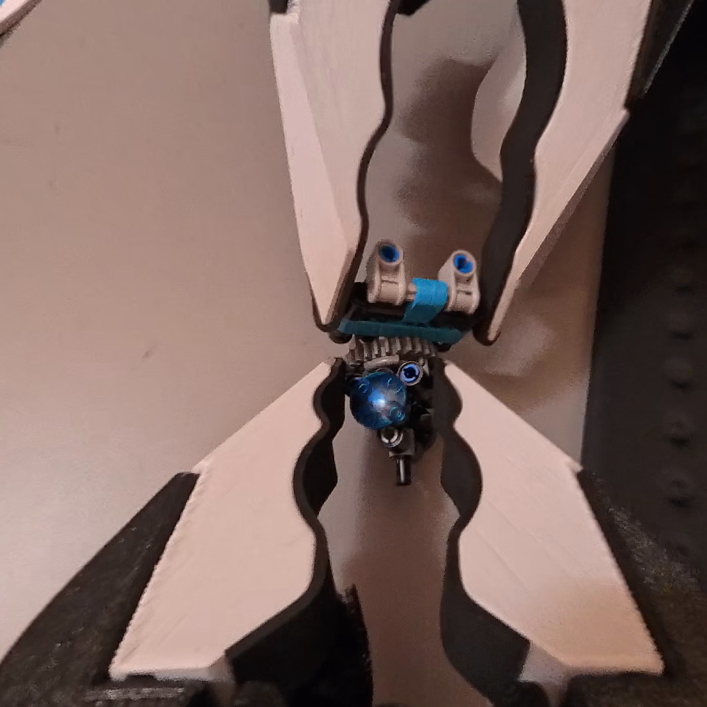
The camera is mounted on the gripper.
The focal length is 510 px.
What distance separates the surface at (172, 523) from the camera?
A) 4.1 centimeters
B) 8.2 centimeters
B) 8.2 centimeters
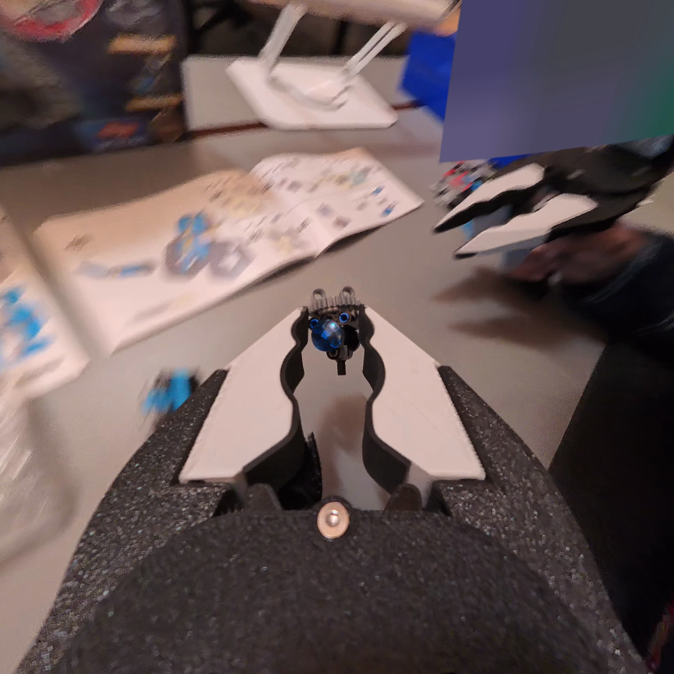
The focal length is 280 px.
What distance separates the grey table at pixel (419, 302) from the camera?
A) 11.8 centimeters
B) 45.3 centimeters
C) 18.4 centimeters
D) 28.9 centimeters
D) 28.9 centimeters
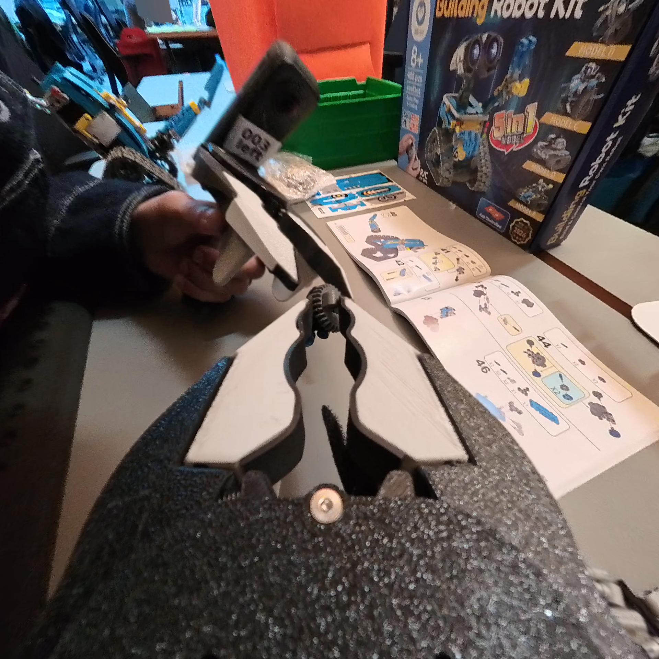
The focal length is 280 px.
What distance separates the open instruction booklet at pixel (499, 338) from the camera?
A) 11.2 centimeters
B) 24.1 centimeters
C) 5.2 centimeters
B) 24.1 centimeters
